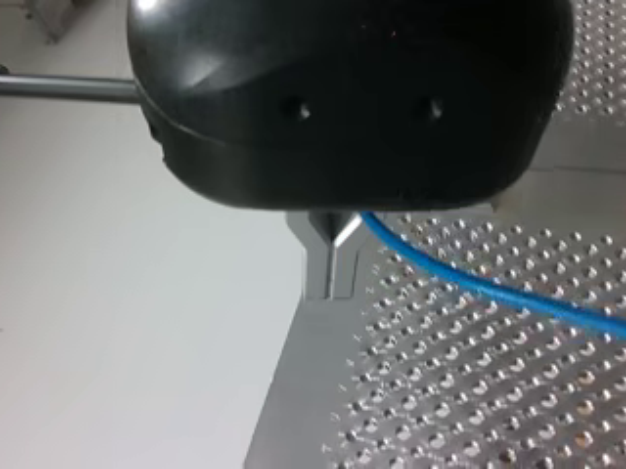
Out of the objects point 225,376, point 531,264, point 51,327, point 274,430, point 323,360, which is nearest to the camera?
point 274,430

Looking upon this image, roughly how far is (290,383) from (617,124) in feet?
1.112

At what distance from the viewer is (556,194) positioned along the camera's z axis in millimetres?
463

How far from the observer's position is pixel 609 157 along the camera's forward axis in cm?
47.8

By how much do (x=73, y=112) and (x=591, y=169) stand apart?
5.642 feet

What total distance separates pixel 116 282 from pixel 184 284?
0.180 m

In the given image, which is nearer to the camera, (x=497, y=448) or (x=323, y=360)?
(x=497, y=448)

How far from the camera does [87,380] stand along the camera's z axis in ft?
4.069

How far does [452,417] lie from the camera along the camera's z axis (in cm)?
36.6

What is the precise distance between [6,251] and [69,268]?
21.2 centimetres

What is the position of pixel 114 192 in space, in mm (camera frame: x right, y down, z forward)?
(-541, -115, 1605)

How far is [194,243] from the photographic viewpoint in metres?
1.432

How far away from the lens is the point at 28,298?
141.4 cm

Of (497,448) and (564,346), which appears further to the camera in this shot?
(564,346)

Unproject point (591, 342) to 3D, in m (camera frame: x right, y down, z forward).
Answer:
(0.176, 0.069, 0.384)

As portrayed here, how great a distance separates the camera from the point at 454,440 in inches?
14.08

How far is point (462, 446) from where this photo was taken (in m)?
0.355
